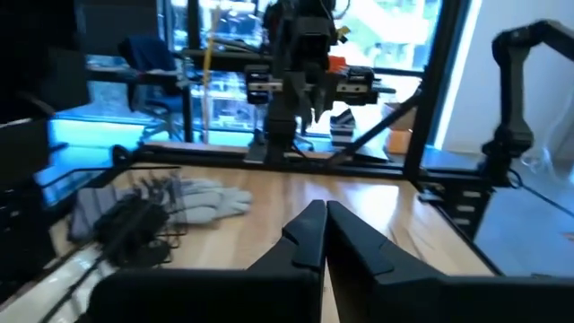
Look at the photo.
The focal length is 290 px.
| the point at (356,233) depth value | 7.6 centimeters |
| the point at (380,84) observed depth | 43.7 centimeters |
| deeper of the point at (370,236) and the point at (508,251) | The point at (508,251) |
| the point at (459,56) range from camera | 317.5 centimeters |
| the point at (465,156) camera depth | 341.3 centimeters |
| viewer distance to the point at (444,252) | 48.9 centimeters |
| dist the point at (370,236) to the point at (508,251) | 252.1 centimeters |
